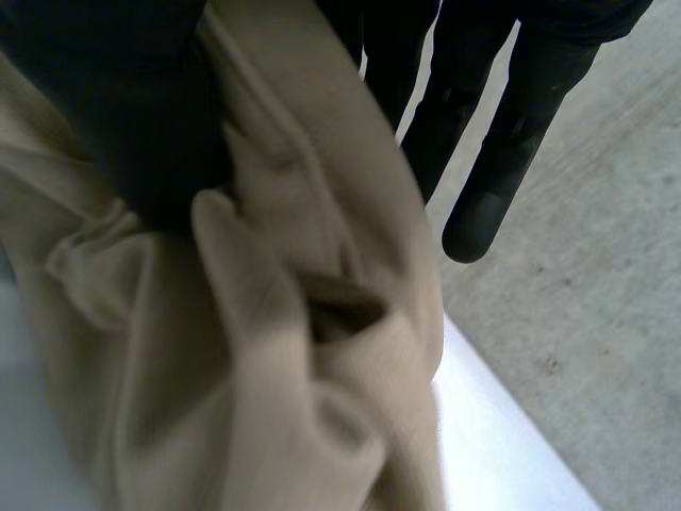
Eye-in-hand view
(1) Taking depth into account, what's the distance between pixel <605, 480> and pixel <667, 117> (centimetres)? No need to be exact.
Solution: Approximately 50 cm.
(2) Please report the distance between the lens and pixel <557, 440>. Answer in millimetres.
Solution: Looks like 574 mm.
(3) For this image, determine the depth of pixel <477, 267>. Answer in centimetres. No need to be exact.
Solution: It's about 66 cm away.
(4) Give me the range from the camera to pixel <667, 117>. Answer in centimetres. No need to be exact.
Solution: Maybe 58 cm.
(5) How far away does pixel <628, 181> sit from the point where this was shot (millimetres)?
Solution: 586 mm, roughly.
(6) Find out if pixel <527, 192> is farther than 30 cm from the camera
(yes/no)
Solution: Yes
